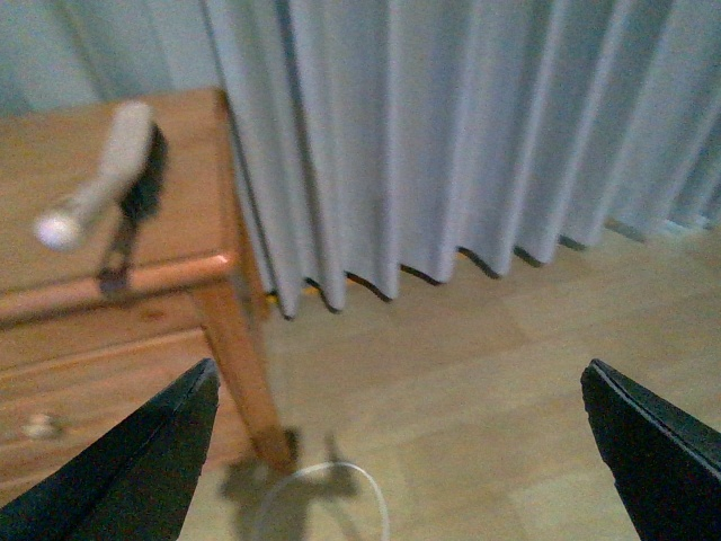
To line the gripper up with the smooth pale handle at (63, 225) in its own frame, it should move 18.3 cm to the left and 3.6 cm down.
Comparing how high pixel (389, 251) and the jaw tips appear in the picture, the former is higher.
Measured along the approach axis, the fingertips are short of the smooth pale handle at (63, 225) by 16.4 cm.
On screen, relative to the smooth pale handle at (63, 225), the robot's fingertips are lower.
